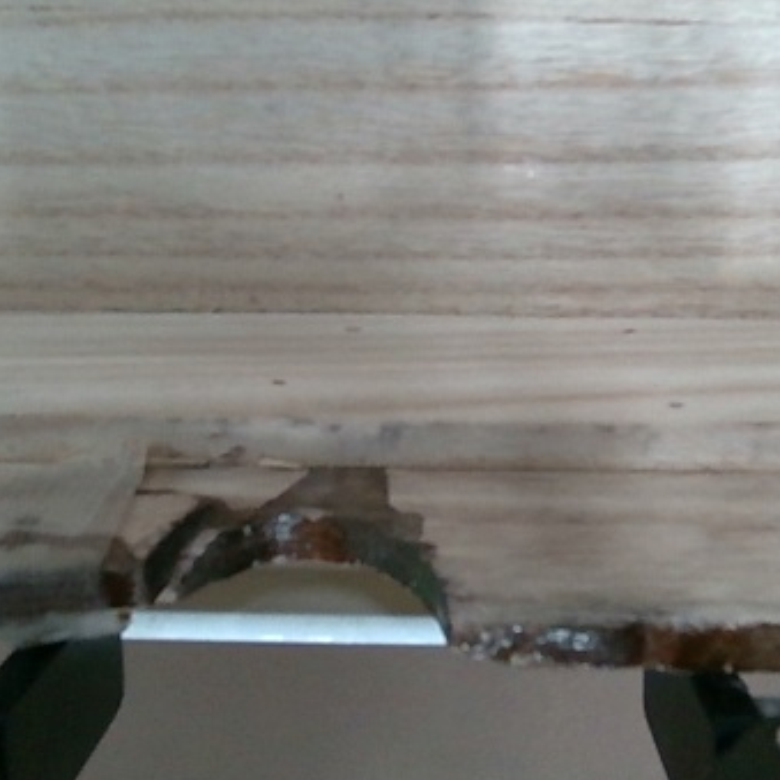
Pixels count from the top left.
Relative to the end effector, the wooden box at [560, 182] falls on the right.
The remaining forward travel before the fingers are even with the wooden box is 0.5 centimetres.
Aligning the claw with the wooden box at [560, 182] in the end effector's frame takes 3.3 centimetres right and 8.4 centimetres up.
